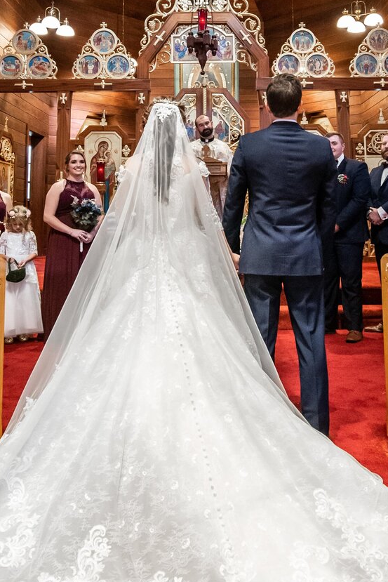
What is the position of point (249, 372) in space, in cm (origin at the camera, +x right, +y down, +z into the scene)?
(20, 28, 220)

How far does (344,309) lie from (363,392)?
149 cm

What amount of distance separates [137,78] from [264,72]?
5.28 ft

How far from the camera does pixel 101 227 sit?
8.73ft

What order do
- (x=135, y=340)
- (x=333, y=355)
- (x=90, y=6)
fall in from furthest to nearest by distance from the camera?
1. (x=90, y=6)
2. (x=333, y=355)
3. (x=135, y=340)

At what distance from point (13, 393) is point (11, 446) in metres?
1.74

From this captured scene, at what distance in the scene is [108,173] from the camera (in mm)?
8711

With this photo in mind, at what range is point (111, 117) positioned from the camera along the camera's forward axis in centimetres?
1292

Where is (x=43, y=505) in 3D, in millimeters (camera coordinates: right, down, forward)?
(-422, 587, 1810)

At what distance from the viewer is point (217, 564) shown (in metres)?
1.65

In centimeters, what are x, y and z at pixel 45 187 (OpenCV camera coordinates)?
(-289, -207, 1158)

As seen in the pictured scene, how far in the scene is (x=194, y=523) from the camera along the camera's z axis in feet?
5.66

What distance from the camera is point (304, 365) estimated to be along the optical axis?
111 inches

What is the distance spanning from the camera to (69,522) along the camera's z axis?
5.77 ft

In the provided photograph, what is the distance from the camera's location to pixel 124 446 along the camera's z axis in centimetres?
190

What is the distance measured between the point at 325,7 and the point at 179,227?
1029cm

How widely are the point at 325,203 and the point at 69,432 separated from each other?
1575mm

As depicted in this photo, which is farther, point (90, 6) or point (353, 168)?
point (90, 6)

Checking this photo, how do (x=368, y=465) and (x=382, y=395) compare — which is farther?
(x=382, y=395)

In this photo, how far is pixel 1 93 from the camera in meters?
7.76

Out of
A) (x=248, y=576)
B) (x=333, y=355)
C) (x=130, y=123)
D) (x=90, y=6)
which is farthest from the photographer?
(x=130, y=123)

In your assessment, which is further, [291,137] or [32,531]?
[291,137]

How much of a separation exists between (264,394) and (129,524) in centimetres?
65
